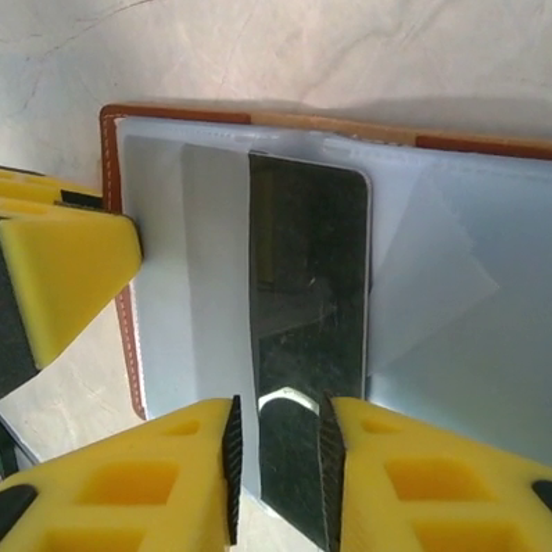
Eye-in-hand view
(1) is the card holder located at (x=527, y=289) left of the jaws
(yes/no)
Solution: No.
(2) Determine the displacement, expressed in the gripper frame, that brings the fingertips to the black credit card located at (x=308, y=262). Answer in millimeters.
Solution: right 6, then up 16, then forward 27
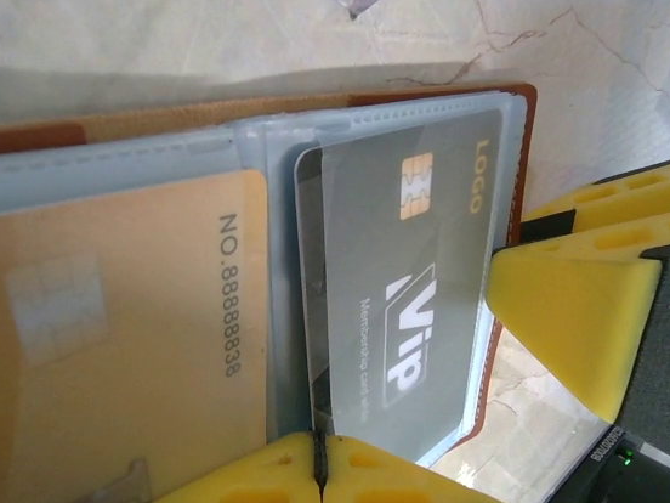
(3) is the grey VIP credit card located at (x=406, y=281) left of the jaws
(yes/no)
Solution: No.
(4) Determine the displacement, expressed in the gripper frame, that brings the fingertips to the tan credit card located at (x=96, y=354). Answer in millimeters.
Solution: left 27, then up 41, then back 22
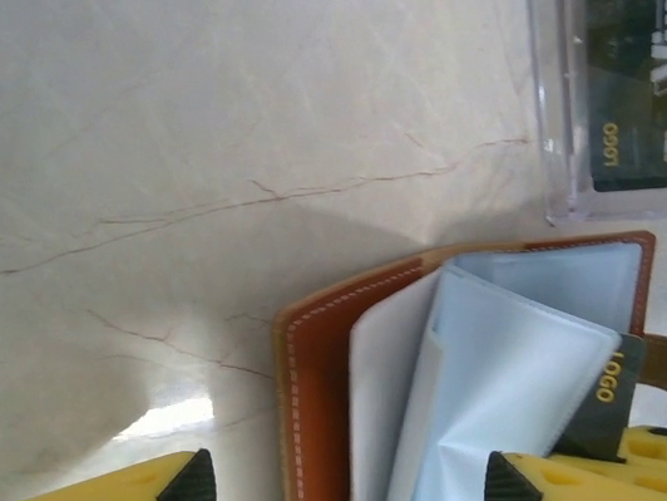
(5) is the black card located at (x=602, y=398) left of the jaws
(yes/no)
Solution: No.
